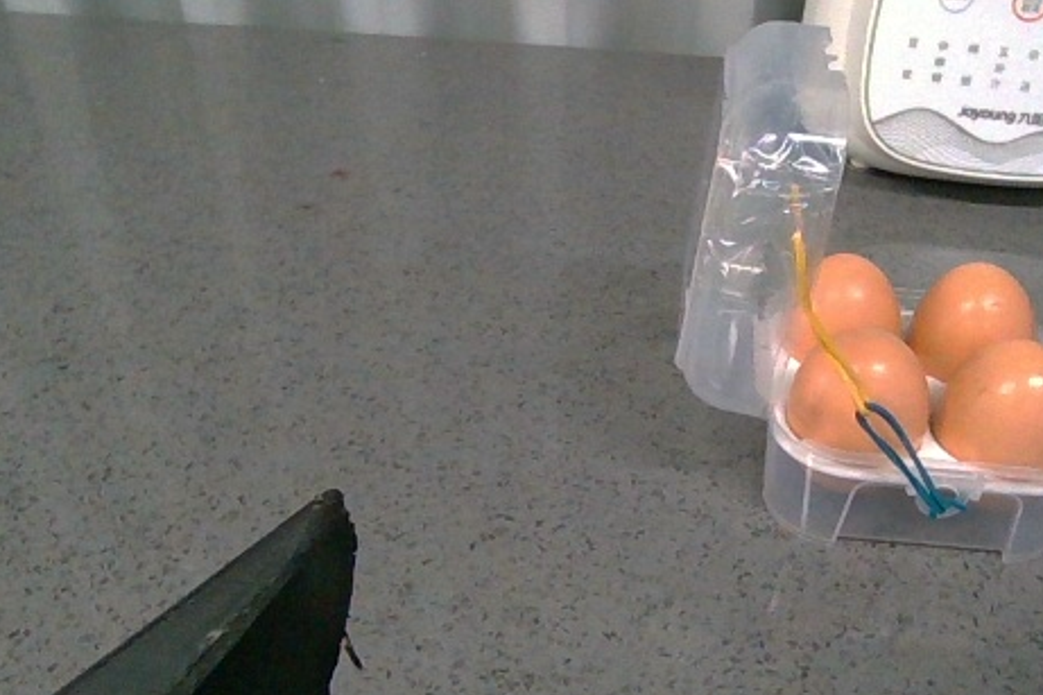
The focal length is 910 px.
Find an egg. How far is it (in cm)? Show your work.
Position in the image: (1010, 413)
Opposite edges: (1004, 466), (1014, 339)
Span in the image = √((1014 − 1004)² + (466 − 339)²) = 127 px
True span ≈ 4.0 cm
Depth = focal length × true span / span in the image = 910 × 4.0 / 127 = 28.7 cm
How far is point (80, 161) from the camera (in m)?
0.52
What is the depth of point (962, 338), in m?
0.31
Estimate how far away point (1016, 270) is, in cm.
46.0
